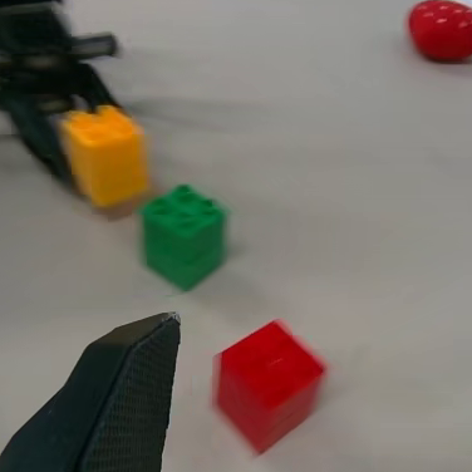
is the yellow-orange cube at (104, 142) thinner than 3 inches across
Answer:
Yep.
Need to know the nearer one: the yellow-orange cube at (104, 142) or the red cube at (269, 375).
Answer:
The red cube.
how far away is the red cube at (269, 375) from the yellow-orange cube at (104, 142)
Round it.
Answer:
0.15 metres.
